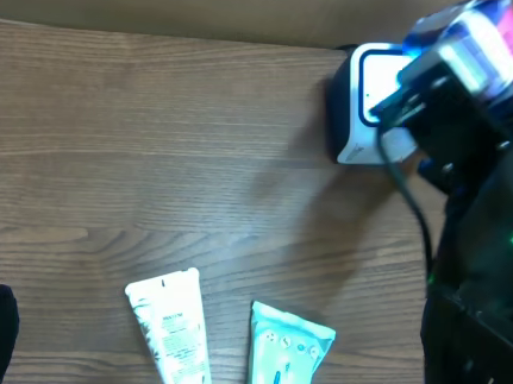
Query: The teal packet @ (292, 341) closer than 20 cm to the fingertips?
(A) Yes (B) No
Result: B
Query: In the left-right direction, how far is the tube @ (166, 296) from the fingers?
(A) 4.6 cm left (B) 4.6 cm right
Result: A
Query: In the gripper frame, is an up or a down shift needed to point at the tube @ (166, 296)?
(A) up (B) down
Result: B
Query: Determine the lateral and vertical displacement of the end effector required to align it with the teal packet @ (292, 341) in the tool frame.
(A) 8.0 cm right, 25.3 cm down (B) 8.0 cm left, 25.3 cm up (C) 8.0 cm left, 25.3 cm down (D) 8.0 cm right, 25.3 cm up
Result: A
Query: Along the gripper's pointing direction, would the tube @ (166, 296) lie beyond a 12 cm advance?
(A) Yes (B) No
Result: A
